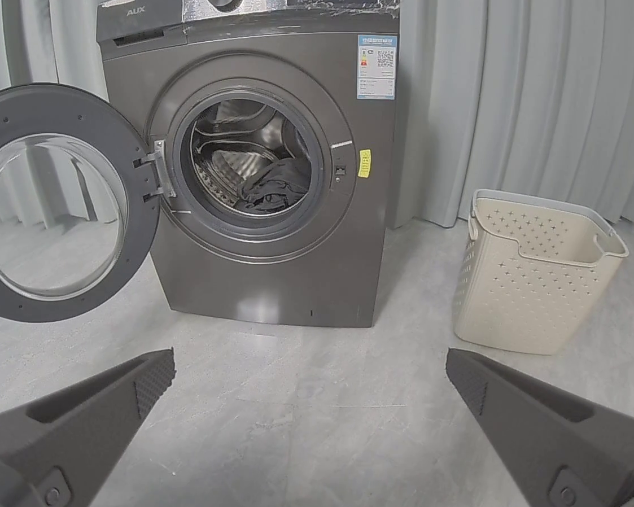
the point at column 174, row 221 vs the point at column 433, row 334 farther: point at column 433, row 334
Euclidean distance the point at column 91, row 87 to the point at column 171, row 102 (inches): 35.1
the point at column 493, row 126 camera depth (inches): 38.7
